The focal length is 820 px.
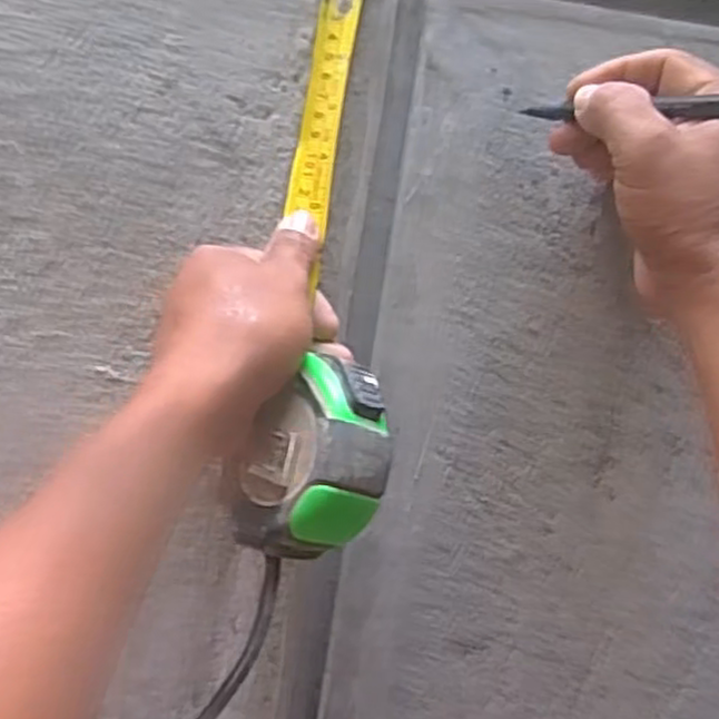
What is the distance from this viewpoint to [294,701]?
1.467 feet

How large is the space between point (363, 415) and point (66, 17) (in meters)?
0.252

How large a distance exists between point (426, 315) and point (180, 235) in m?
0.135

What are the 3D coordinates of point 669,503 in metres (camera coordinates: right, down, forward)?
(0.167, 0.079, 0.458)

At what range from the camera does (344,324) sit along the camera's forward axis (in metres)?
0.433

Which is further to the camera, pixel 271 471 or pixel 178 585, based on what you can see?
pixel 178 585

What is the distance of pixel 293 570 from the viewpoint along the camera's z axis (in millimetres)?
438

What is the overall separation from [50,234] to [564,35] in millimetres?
283

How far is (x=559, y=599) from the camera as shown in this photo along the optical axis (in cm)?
44.9

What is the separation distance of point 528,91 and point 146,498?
11.34 inches

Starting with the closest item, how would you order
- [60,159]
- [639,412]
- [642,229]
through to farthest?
1. [642,229]
2. [60,159]
3. [639,412]

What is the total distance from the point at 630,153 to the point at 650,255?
0.042 m

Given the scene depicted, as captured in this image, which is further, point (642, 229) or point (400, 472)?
point (400, 472)

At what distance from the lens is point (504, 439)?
0.445 m

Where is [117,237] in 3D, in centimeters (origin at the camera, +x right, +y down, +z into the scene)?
(-12.6, -6.3, 41.4)

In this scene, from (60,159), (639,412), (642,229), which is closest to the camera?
(642,229)

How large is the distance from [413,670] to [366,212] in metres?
0.247

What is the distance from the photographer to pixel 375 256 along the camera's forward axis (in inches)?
17.01

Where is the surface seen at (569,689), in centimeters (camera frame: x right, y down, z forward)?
(11.4, 18.2, 45.8)

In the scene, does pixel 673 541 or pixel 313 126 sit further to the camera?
pixel 673 541

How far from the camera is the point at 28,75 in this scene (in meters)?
0.402

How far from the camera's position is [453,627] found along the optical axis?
17.59 inches

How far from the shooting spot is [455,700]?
0.451 m
